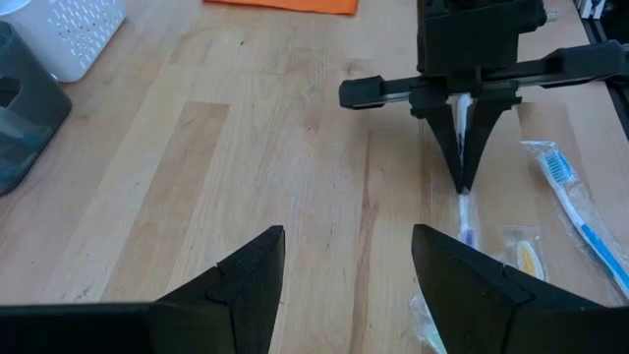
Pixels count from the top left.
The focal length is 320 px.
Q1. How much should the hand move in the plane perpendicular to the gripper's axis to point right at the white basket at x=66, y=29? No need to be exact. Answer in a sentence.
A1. I'd say 26 centimeters to the left and 9 centimeters up.

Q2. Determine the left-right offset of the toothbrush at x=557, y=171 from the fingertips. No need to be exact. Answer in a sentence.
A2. I'd say 19 centimeters to the right.

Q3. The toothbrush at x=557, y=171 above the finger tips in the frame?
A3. Yep.

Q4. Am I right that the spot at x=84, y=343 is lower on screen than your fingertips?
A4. Yep.

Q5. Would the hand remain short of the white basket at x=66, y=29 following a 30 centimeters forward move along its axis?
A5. Nope.

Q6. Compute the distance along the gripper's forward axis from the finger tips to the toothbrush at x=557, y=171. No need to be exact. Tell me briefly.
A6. 15 centimeters.

